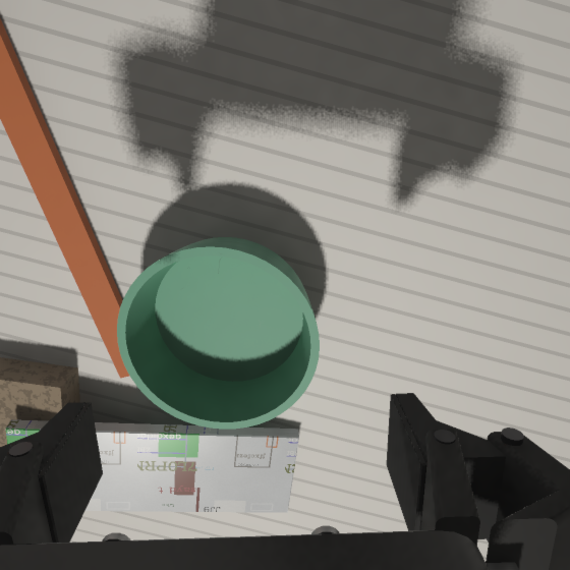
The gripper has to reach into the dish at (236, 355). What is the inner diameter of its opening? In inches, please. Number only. 3
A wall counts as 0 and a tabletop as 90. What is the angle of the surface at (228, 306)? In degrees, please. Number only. 90
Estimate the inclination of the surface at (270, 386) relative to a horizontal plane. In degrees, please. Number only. 81
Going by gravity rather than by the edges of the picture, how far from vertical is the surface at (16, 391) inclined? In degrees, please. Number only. 90
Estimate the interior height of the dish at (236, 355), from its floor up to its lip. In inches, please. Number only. 1
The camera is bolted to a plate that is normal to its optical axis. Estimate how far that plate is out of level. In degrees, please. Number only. 21
